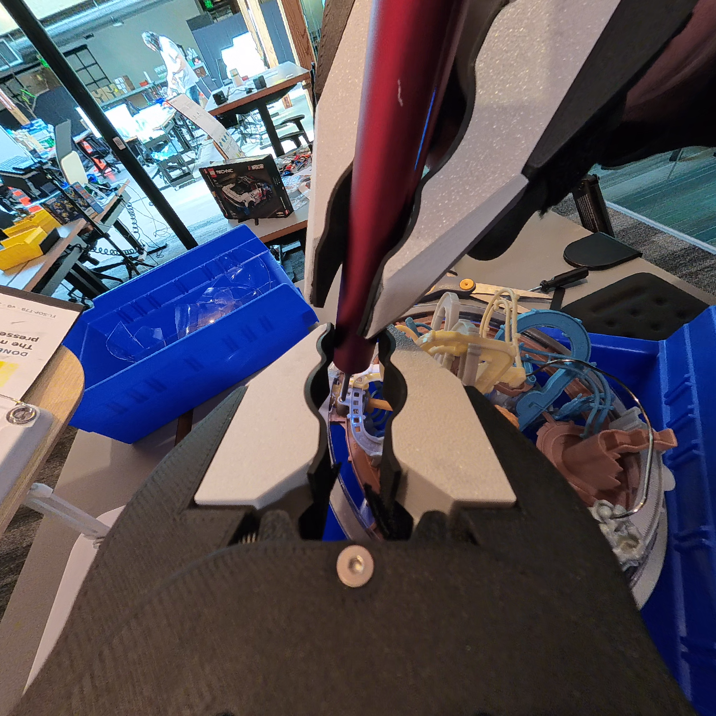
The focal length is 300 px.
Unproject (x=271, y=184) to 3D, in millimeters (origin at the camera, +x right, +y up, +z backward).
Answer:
(-401, 801, -1389)

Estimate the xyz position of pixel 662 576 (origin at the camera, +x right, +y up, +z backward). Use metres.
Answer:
(0.163, -0.116, -0.160)

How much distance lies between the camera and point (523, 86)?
2.93 inches

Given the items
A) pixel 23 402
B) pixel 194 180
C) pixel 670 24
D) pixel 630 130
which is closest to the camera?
pixel 670 24

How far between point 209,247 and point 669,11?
1.652 ft

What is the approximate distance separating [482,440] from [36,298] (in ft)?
1.078

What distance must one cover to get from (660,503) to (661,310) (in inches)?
8.60

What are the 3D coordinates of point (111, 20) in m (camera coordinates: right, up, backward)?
(-3.605, 4.930, -4.391)

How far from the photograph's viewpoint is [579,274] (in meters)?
0.347

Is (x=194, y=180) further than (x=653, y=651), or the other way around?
(x=194, y=180)

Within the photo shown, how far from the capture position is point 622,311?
29.3 cm

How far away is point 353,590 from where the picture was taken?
4.7 centimetres

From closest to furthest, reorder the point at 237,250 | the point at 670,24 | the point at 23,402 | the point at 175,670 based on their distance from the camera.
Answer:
the point at 175,670 < the point at 670,24 < the point at 23,402 < the point at 237,250

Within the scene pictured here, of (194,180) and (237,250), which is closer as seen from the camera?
(237,250)

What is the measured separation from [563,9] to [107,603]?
0.495ft

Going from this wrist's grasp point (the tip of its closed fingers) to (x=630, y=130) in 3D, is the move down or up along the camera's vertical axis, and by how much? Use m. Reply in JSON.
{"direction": "up", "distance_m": 0.099}

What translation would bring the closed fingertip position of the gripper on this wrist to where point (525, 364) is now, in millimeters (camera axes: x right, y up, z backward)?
(121, -20, -65)

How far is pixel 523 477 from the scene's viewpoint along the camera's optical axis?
0.067 metres

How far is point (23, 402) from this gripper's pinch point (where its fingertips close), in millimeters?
201

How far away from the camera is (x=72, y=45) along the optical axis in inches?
177.24

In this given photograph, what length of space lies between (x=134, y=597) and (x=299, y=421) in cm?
4.4

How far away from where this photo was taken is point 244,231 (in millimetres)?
470

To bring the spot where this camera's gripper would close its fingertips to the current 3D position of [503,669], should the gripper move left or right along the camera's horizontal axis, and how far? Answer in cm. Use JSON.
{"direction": "right", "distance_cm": 1.9}

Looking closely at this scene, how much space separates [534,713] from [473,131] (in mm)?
112

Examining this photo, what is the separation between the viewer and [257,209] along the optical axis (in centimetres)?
154.0

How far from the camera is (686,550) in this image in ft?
0.501
